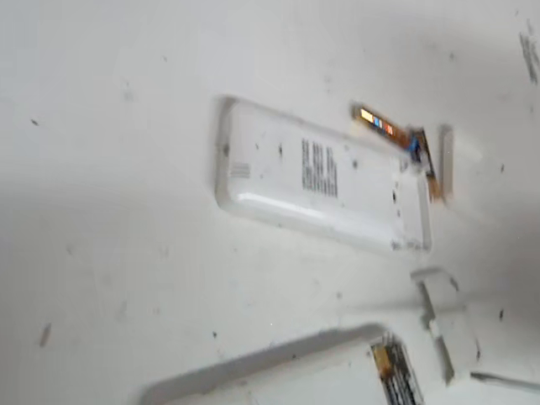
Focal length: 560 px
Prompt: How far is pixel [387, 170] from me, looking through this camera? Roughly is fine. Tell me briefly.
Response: The distance between the lens and pixel [387, 170] is 30cm.

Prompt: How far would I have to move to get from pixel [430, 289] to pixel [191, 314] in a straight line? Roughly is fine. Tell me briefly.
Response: Straight-line distance, pixel [430, 289] to pixel [191, 314]: 14cm.

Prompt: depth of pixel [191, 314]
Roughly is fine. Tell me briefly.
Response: The distance between the lens and pixel [191, 314] is 24cm.

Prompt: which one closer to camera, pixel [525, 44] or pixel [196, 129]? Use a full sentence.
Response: Between pixel [525, 44] and pixel [196, 129], the lens is nearest to pixel [196, 129].

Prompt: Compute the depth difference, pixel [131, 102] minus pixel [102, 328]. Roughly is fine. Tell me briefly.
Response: Along the optical axis, pixel [131, 102] lies beyond pixel [102, 328] by 4cm.

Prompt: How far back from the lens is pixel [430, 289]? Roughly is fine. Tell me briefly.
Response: From the lens, pixel [430, 289] is about 30cm away.

